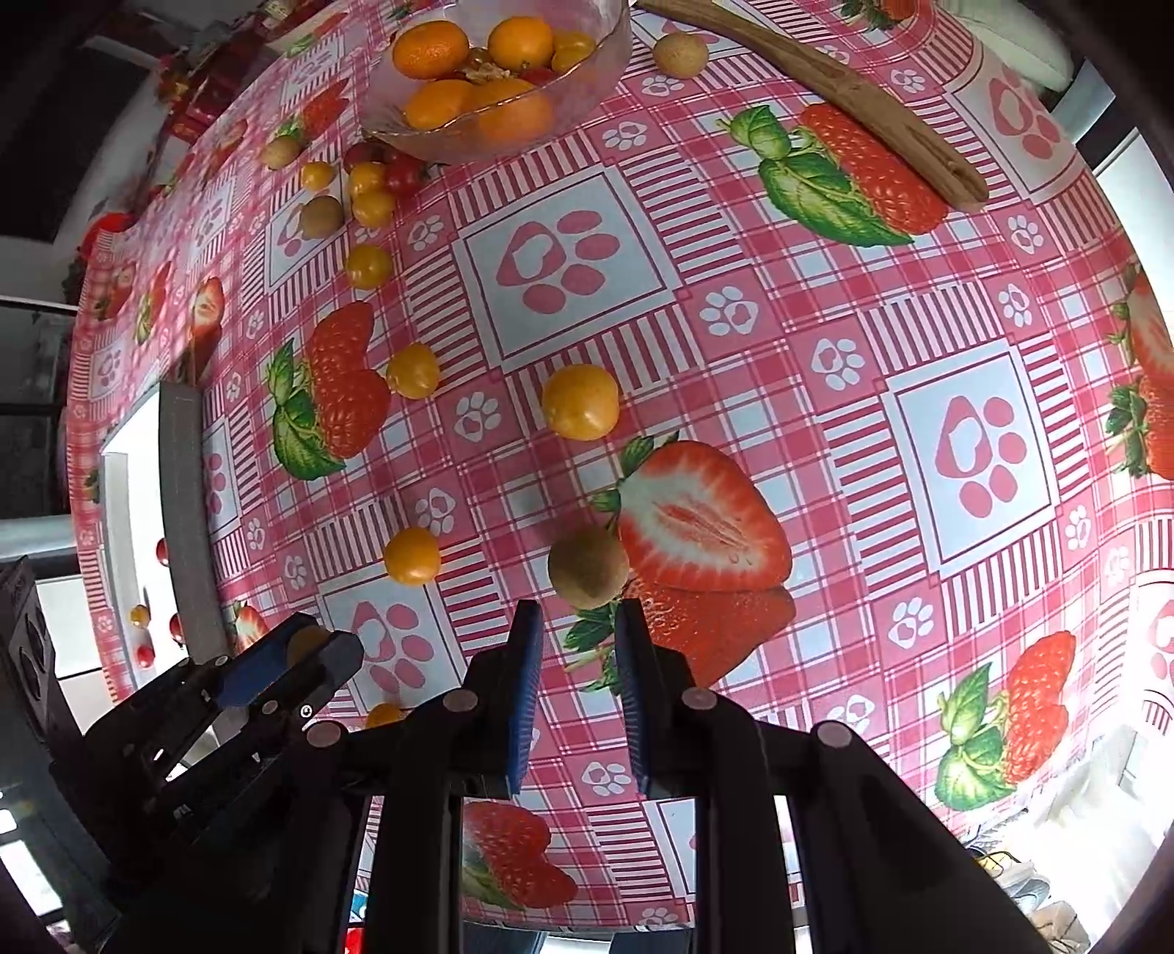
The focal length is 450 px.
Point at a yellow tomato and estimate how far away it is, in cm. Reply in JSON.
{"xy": [580, 395], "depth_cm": 13.3}
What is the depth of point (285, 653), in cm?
15.7
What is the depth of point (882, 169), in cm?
11.4
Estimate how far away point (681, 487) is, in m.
0.14
